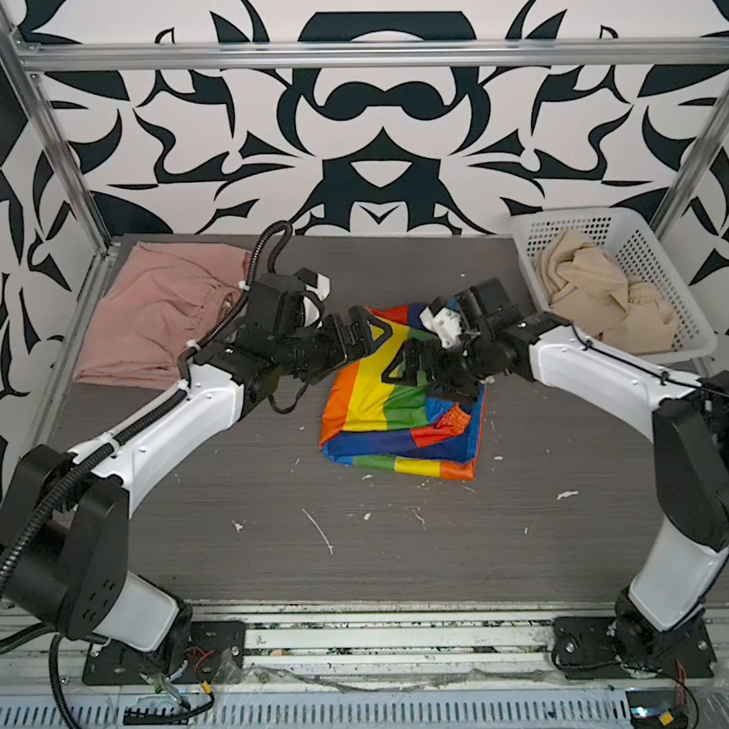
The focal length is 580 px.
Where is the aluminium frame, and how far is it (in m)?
(490, 653), 0.765 m
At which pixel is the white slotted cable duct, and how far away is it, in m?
(493, 713), 0.718 m
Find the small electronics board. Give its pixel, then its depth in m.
(657, 721), 0.714 m
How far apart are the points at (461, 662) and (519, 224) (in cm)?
75.8
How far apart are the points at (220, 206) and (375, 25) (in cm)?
49.2
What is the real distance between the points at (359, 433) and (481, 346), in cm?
25.5
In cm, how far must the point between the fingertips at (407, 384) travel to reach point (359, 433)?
10.7
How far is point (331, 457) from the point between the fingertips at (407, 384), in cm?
16.7
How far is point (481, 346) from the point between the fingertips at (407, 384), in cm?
16.8
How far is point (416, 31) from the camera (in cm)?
94.6
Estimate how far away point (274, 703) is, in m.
0.721
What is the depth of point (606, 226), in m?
1.175
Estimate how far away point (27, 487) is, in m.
0.449
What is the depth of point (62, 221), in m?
1.155
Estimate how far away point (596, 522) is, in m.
0.866
